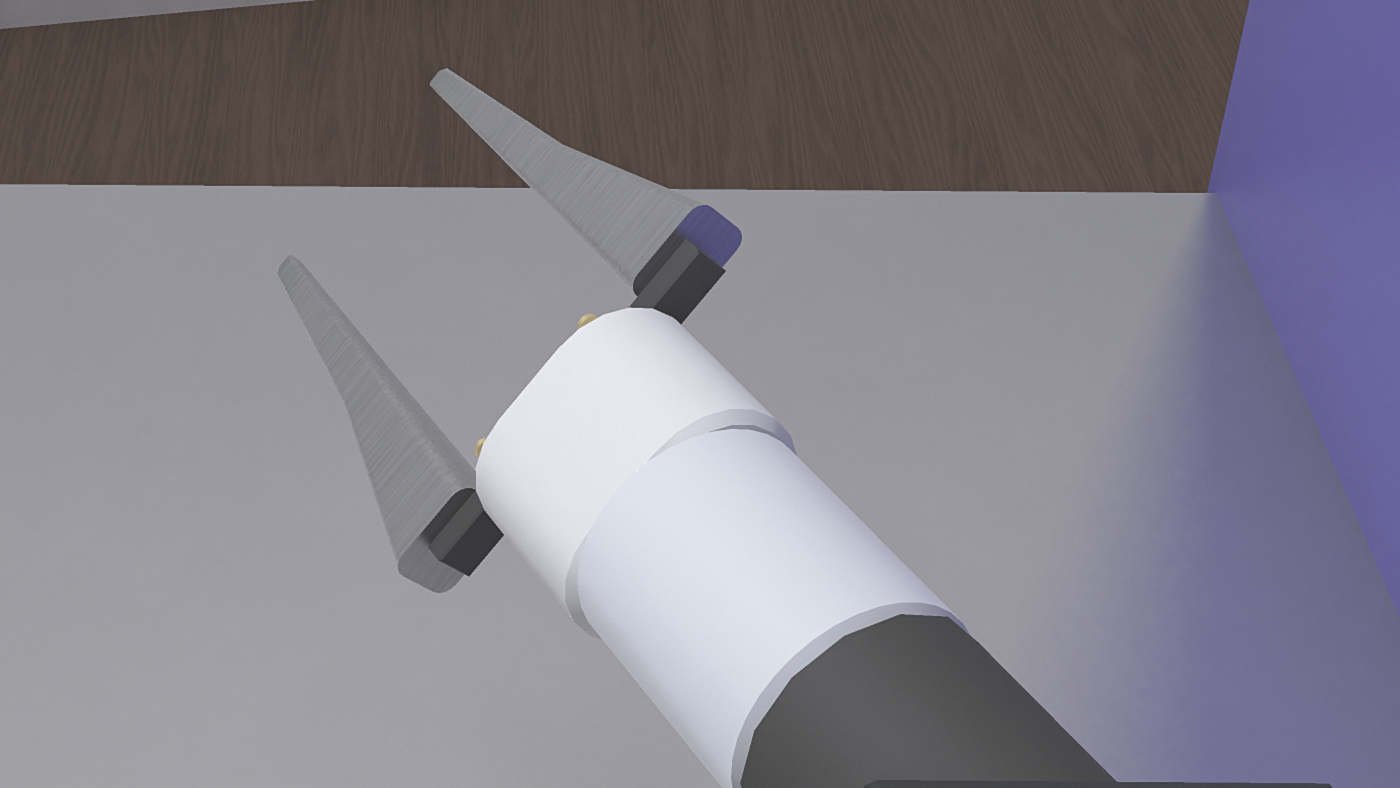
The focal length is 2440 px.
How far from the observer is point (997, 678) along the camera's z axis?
0.424 meters

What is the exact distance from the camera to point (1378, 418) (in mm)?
892

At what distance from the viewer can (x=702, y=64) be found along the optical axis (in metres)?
2.839

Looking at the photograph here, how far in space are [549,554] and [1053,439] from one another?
48.3 cm

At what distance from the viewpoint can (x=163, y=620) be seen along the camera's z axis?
2.740 feet

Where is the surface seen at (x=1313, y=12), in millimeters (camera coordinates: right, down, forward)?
(242, -150, 961)

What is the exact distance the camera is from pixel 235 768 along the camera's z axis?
0.784 meters

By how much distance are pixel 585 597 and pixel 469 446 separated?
17.61 inches

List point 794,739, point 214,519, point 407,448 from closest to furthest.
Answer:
point 794,739 → point 407,448 → point 214,519

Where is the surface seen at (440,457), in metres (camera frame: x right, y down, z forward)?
(-0.057, 0.014, 0.534)

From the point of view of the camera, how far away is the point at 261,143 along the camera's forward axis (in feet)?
8.705

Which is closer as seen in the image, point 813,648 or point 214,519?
point 813,648

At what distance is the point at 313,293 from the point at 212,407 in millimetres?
350

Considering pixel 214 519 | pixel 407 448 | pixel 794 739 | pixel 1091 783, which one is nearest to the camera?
pixel 1091 783

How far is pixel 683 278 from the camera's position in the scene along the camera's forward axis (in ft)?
1.695

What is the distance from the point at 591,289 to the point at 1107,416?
216 mm

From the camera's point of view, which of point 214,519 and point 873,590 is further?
point 214,519

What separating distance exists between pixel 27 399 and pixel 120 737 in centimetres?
18.5

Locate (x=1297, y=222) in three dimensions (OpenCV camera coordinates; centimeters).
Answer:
(24.0, -6.9, 98.0)

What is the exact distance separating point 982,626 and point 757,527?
41.9cm

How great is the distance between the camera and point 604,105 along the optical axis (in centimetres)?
275.5

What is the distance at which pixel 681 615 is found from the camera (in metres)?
0.448
